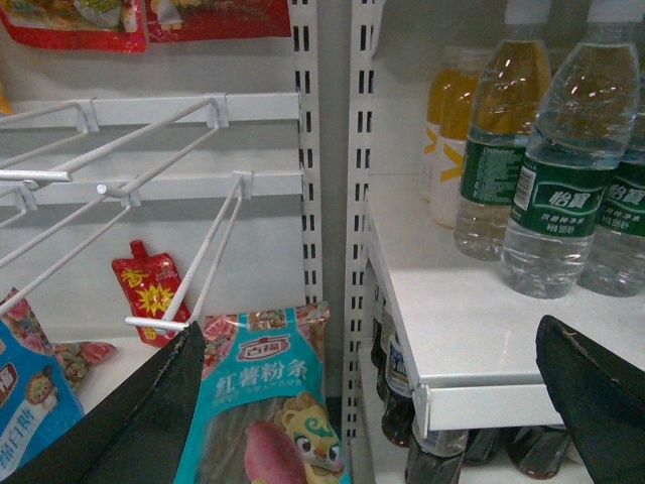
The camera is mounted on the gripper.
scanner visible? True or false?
false

My fingers vs the teal snack bag @ <267, 404>: how far apart, left to right? Reply in plain English. Write n/a for anything that's not in the picture.
It's 8.4 centimetres left.

